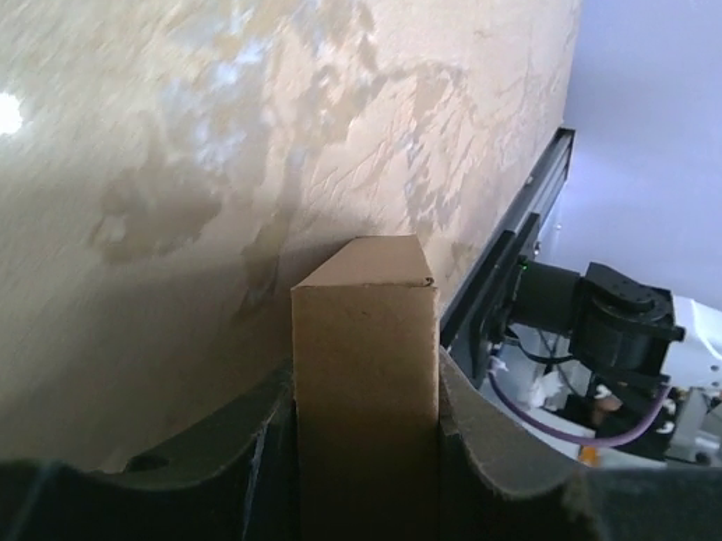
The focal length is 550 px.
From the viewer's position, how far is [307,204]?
0.612 feet

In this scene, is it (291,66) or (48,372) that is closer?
(48,372)

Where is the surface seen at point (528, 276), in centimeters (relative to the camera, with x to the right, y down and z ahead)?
(15.6, 0.6, 49.6)

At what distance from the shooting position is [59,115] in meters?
0.104

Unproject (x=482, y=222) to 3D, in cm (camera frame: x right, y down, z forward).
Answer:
(9.3, -3.7, 41.1)

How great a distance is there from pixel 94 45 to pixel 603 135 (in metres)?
0.689

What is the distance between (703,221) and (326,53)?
67.8 cm

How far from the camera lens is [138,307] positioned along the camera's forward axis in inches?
5.22

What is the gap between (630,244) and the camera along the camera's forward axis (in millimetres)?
745

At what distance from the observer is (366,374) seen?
0.099 m

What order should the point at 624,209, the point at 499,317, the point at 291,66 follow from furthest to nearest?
the point at 624,209
the point at 499,317
the point at 291,66

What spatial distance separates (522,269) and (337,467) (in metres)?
0.432

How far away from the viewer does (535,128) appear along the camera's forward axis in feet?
1.645

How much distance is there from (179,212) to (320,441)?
68mm

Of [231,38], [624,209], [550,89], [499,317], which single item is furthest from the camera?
[624,209]

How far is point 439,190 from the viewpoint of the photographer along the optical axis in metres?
0.303

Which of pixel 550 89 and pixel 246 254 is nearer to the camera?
pixel 246 254

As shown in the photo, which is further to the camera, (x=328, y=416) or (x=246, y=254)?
(x=246, y=254)

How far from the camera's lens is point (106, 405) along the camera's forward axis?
5.20 inches

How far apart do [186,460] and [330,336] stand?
0.034 metres

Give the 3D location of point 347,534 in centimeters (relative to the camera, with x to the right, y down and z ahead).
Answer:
(-0.2, 4.9, 10.1)

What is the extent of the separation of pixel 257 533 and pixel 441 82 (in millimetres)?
238

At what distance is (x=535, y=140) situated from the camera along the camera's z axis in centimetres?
51.5
